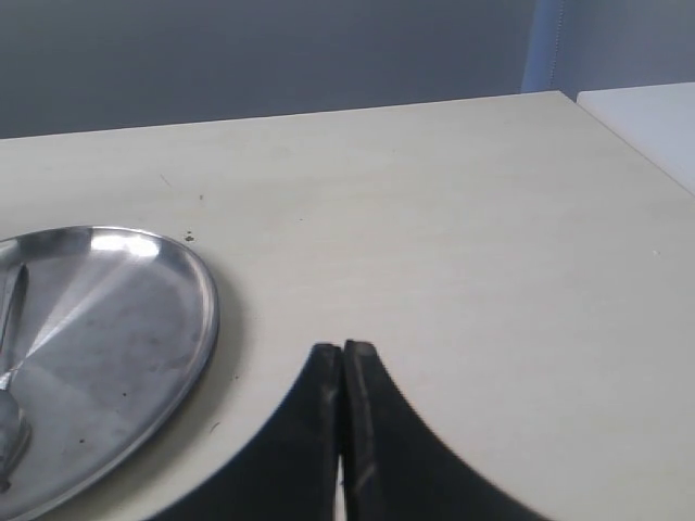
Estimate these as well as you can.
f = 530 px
camera to point <224, 92> distance pls
Use millimeters.
=> 836
camera to point <588, 164> distance pls
Use millimeters.
=> 515
camera to the plate located at <130, 314> distance pls
Use millimeters.
=> 377
camera to point <237, 439> distance pls
Use millimeters.
=> 298
camera to point <68, 270> distance pls
Use millimeters.
=> 414
